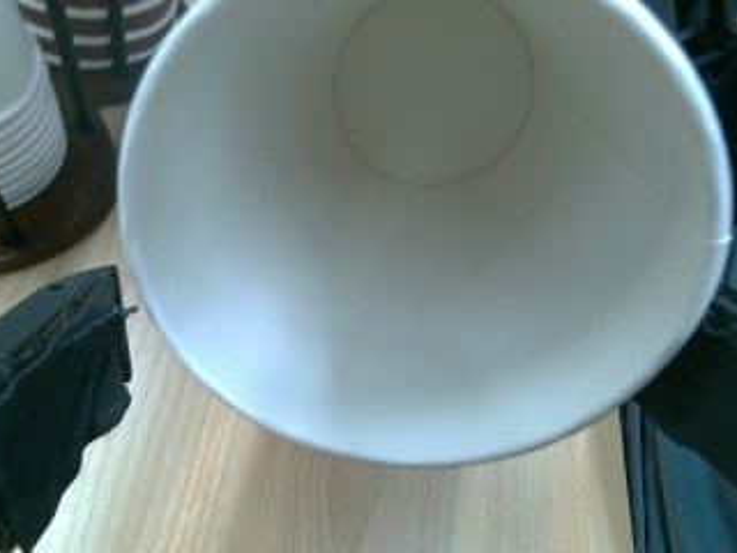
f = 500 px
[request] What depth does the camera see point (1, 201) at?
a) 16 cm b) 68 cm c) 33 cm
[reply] a) 16 cm
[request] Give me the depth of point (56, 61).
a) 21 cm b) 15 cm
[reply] a) 21 cm
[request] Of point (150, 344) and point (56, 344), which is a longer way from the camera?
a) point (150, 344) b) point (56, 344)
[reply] a) point (150, 344)
